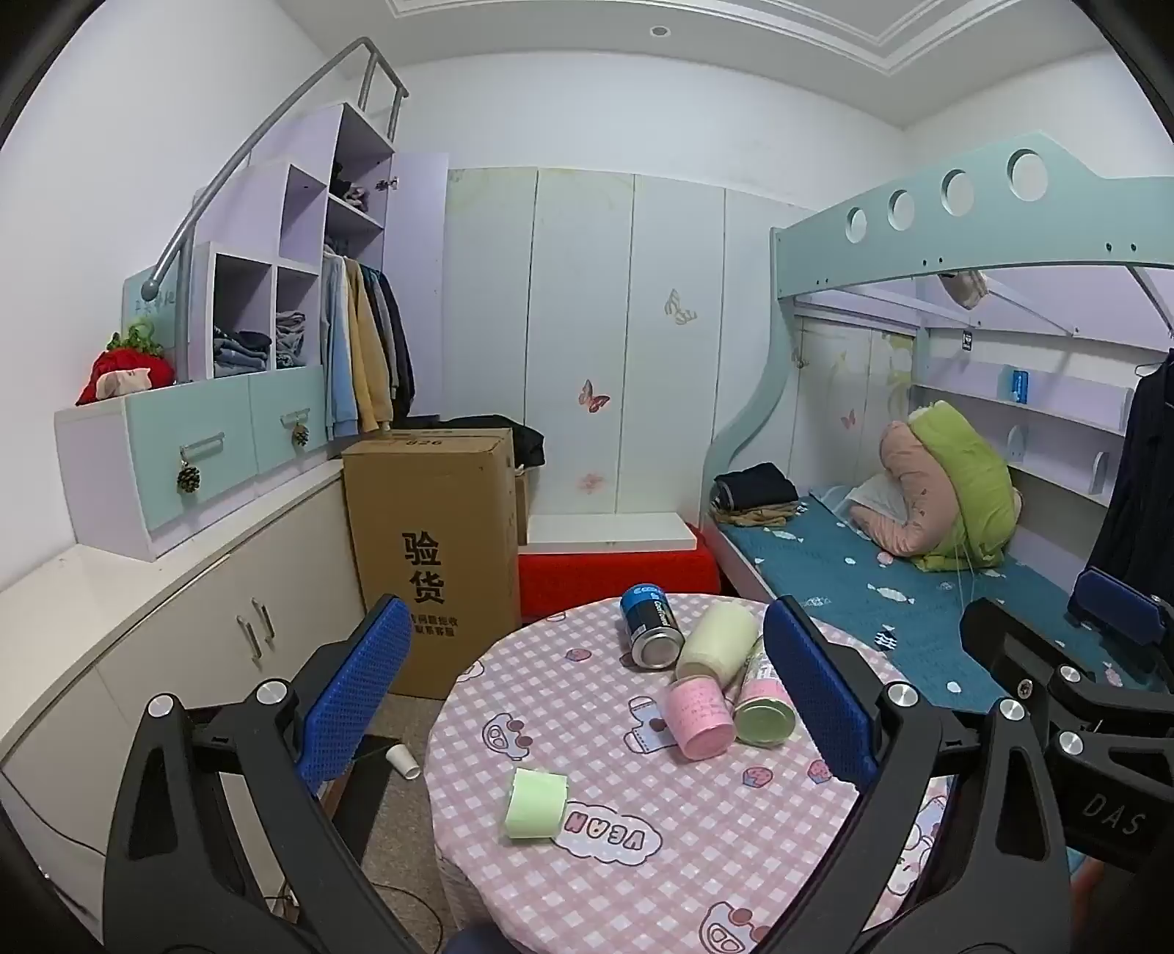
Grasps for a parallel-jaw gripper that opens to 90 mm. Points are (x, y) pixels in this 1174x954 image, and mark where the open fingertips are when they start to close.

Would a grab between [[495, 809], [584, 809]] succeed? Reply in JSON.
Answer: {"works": true}

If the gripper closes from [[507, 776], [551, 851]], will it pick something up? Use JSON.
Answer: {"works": true}

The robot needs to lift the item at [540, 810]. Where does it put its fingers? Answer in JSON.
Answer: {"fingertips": [[500, 807], [579, 812]]}

